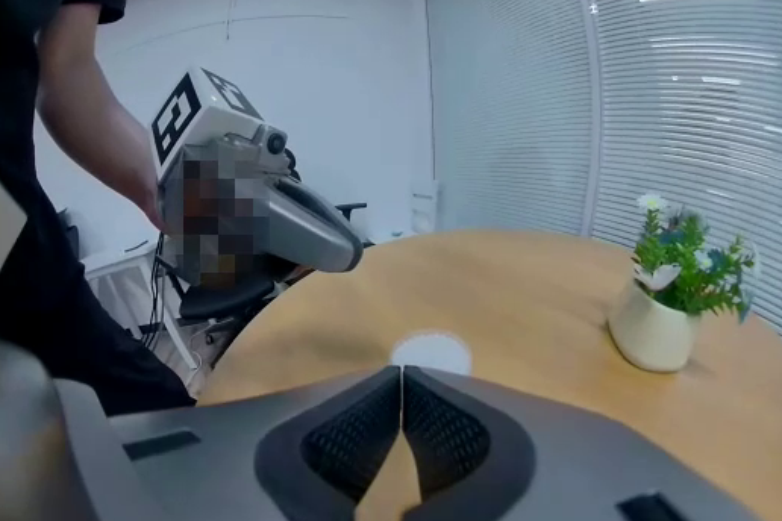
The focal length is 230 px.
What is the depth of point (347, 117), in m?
1.504
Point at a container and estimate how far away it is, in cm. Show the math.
Pixel: (434, 355)
Endpoints: (396, 345), (471, 356)
Apparent size = √((471 − 396)² + (356 − 345)²) = 76 px
Physical size ≈ 5.5 cm
Distance from the camera = focal length × physical size / apparent size = 230 × 5.5 / 76 = 16.6 cm
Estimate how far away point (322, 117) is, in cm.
143.6
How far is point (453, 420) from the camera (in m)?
0.066
